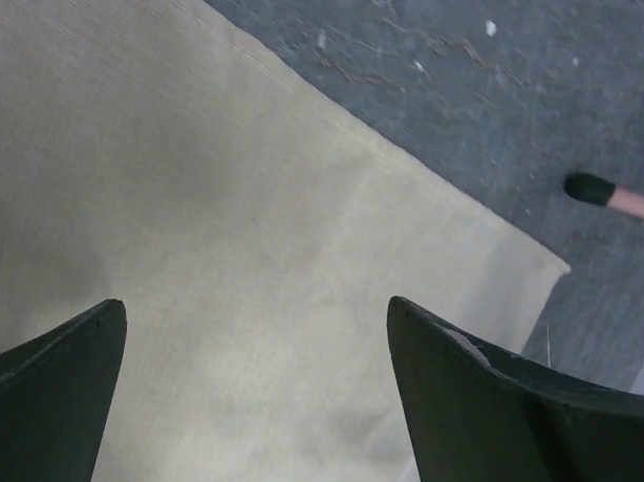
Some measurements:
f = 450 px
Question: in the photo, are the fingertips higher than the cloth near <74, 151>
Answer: no

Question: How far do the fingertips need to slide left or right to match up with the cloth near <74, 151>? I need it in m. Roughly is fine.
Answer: 0.05 metres left

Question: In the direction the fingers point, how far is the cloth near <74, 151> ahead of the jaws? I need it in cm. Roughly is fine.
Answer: 3 centimetres

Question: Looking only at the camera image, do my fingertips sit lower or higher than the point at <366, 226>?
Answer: lower

